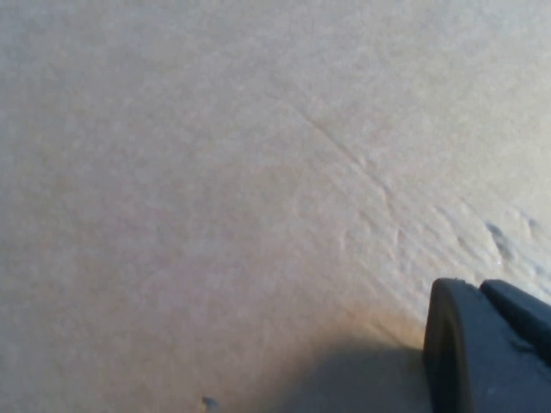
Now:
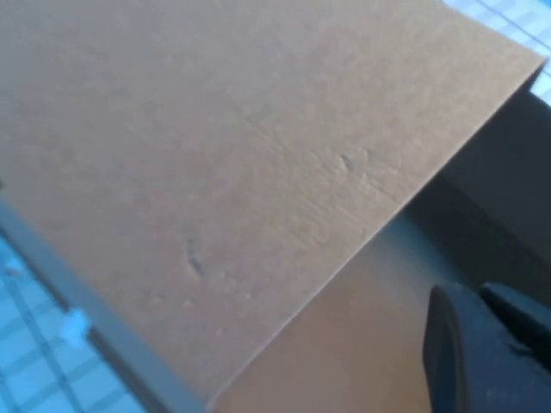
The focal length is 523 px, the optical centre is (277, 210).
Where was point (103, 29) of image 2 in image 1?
out of view
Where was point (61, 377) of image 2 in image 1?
out of view
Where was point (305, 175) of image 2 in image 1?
[429, 258]
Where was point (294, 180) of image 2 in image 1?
[412, 268]
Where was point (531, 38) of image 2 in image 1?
out of view
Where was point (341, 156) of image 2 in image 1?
[487, 225]
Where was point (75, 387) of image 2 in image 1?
out of view
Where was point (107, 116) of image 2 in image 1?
[18, 74]
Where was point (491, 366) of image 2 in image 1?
on the gripper
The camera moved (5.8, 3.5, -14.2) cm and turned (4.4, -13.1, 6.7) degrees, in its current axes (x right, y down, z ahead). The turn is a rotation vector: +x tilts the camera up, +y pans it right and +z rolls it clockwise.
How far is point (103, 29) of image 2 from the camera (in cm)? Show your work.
In image 1: out of view, so can't triangulate
Estimated depth: about 34.3 cm
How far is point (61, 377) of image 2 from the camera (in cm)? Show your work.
In image 1: out of view, so can't triangulate
Estimated depth: about 47.9 cm
